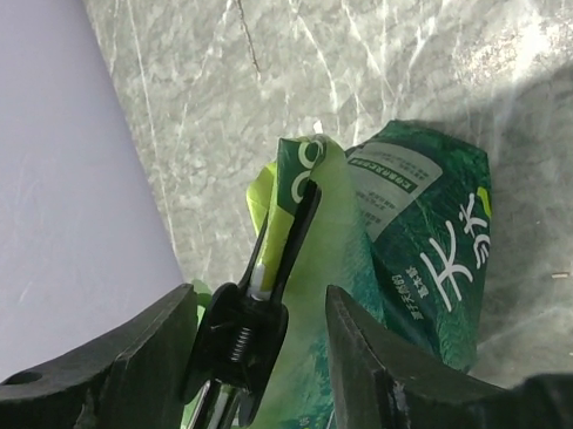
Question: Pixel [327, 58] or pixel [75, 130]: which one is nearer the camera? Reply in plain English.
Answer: Of pixel [327, 58] and pixel [75, 130], the lower depth value goes to pixel [327, 58].

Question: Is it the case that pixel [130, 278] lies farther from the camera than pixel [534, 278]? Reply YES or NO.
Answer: YES

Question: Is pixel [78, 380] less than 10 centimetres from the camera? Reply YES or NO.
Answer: YES

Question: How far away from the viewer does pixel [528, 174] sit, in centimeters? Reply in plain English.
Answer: In camera coordinates, pixel [528, 174] has a depth of 22.3 centimetres.

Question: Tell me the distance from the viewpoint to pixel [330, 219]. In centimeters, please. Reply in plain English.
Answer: Looking through the camera, pixel [330, 219] is about 16.2 centimetres away.

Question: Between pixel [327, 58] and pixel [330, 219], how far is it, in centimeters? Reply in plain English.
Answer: Measured in 3D, the distance from pixel [330, 219] to pixel [327, 58] is 16.6 centimetres.

